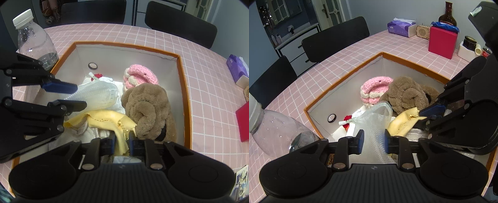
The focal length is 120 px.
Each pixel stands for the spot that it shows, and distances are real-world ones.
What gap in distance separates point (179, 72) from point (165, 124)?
3.52 inches

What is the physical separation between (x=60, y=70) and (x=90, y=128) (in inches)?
4.41

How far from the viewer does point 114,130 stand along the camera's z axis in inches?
5.67

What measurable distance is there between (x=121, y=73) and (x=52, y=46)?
0.513 ft

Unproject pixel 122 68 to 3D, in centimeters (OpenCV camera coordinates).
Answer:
(-0.2, -7.9, 23.8)

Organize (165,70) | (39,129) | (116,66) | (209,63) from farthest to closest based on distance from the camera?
(209,63), (116,66), (165,70), (39,129)

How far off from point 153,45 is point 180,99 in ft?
1.00

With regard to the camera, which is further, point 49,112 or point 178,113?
point 178,113

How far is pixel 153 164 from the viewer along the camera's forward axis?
0.206 feet

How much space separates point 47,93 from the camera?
0.500 feet

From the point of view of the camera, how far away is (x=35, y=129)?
0.242 ft

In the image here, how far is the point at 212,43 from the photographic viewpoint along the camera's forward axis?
416mm

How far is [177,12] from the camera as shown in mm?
402

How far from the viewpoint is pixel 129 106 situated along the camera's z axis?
0.572 ft

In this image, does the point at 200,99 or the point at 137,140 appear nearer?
the point at 137,140

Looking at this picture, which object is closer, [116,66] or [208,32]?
[116,66]

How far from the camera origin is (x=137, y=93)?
166 mm

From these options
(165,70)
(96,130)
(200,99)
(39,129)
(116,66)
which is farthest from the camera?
(200,99)

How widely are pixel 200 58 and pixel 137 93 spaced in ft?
1.28

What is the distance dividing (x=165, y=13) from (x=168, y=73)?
1.551 ft

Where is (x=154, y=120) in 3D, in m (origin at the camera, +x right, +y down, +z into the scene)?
(0.040, 0.019, 0.149)

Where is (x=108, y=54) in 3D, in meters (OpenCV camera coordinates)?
(-0.031, -0.101, 0.214)

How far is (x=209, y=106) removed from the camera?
0.27 meters
